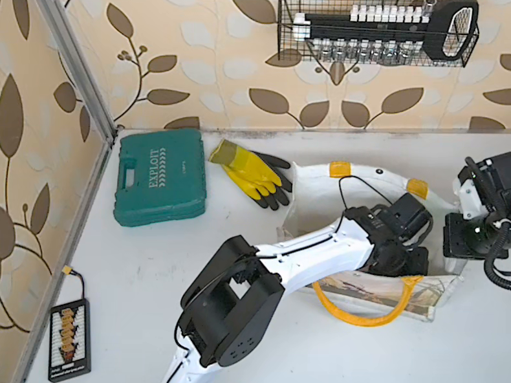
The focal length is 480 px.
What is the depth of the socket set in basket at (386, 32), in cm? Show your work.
Physical span ≈ 10.4 cm
Opposite edges: (386, 4), (386, 61)
Apparent span = 61 - 4 = 57 px
Depth = focal length * physical span / apparent span = 480 * 10.4 / 57 = 87.6 cm
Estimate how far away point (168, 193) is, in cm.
105.0
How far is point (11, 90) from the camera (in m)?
0.881
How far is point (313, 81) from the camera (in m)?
1.149
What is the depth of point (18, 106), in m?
0.917
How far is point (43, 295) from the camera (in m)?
0.997
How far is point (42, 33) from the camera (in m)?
0.992
